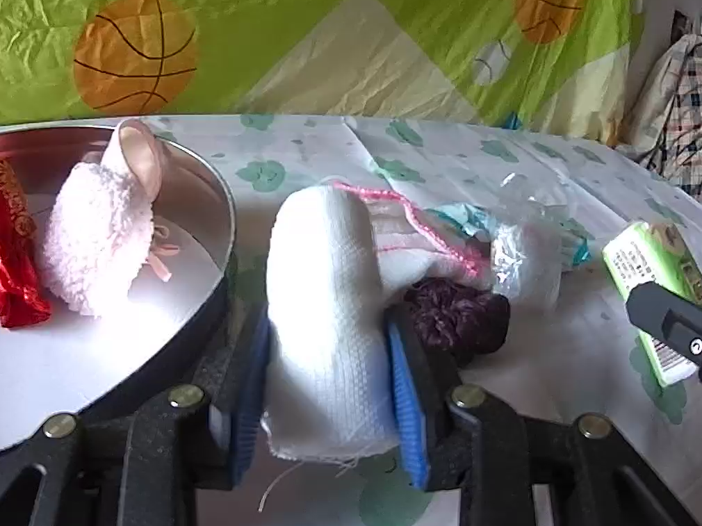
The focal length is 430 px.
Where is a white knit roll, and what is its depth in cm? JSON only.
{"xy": [329, 406], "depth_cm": 9.4}
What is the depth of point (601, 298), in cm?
25.2
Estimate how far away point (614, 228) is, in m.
0.349
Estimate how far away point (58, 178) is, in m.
0.271
